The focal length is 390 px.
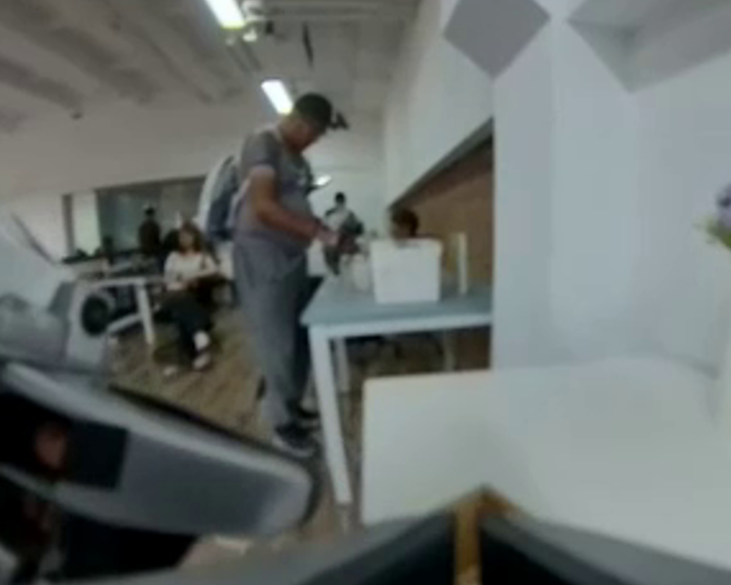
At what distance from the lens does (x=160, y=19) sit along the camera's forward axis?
12.155ft

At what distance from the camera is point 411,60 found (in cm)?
304.4

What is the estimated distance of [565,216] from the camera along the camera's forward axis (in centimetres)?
72.1

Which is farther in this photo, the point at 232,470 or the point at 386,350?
the point at 386,350

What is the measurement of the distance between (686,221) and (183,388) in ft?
9.64

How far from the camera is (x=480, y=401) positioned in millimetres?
511

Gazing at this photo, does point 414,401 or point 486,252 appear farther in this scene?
point 486,252

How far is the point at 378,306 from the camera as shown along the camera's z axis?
1.32 m

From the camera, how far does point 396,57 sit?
3987 mm

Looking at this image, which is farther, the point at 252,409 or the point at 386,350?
the point at 386,350

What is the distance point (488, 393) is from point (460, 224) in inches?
74.20

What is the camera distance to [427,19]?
241.8cm

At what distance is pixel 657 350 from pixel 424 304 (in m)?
0.80

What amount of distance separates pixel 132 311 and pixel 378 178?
3818 mm

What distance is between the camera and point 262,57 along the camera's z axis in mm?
3862

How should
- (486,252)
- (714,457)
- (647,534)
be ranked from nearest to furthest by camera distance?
(647,534)
(714,457)
(486,252)

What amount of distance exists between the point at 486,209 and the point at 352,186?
14.259 ft

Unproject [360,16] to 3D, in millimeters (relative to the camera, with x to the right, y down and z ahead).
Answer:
(-130, -2272, 2921)

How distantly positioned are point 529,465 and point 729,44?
0.73 meters

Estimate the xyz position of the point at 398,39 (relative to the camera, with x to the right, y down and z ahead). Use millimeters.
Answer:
(243, -2601, 3667)

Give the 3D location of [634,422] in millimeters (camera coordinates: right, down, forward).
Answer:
(336, 162, 392)

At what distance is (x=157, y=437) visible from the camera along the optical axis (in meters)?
0.11

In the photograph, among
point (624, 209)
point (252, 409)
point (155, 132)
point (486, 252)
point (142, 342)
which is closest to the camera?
point (624, 209)
